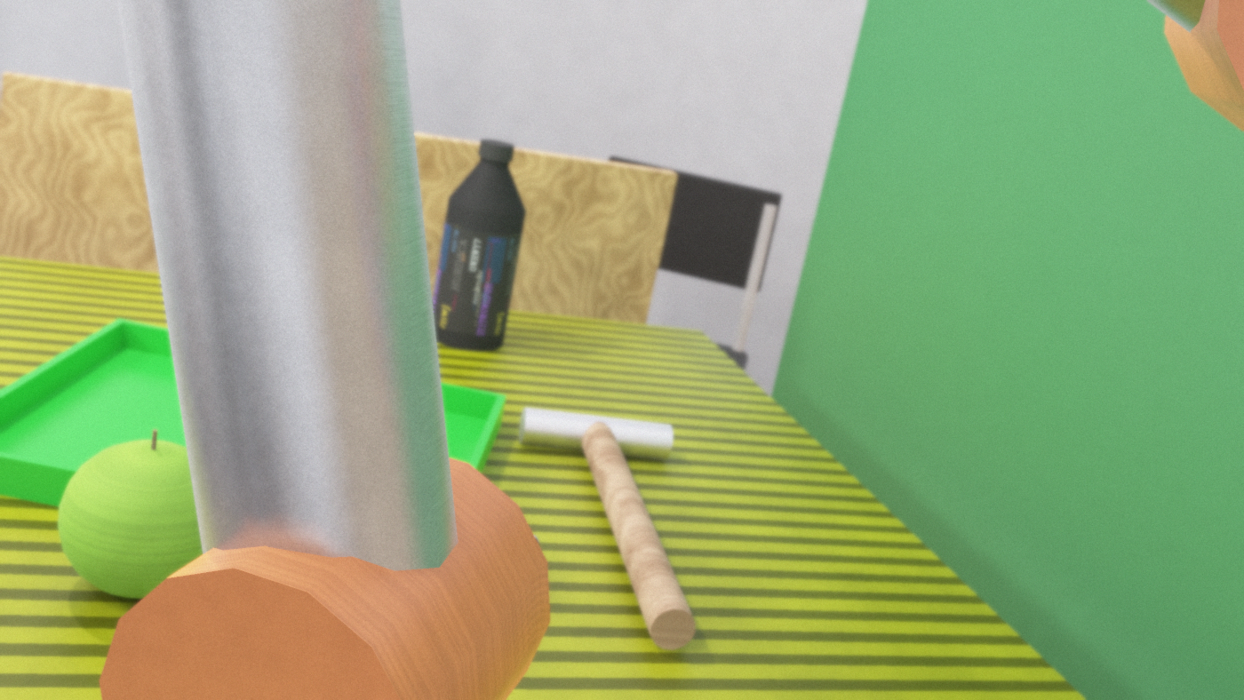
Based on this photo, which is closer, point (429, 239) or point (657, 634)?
point (657, 634)

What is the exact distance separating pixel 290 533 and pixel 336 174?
0.299 ft

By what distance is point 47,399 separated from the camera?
2.665 feet

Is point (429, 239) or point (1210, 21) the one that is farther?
point (429, 239)

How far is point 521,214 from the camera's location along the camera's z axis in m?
1.07

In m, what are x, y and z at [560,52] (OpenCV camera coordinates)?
(-0.201, -0.968, 4.051)

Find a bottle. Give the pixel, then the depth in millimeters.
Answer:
(479, 253), 1058 millimeters

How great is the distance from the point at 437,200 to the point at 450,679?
109.1 centimetres

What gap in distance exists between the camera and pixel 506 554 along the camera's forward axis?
1.209 feet

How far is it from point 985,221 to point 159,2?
82.9 centimetres

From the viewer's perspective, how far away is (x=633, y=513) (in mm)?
766

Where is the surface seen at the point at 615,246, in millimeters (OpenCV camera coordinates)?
(-8, -120, 1446)

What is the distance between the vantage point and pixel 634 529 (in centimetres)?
74.6

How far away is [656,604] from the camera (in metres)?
0.67

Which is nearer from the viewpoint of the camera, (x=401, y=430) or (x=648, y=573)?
(x=401, y=430)

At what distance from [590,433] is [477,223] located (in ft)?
0.82

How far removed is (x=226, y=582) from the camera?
0.996 ft

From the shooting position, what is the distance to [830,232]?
1.26m
